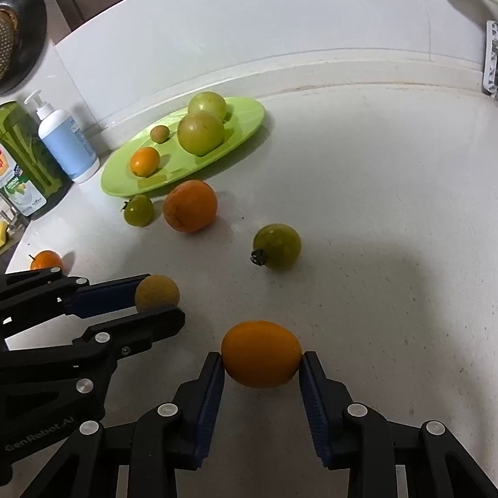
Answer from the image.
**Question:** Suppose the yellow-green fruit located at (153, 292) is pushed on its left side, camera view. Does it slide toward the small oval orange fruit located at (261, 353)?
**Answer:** yes

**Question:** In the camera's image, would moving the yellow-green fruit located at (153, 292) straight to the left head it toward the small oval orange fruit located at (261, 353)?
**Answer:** no

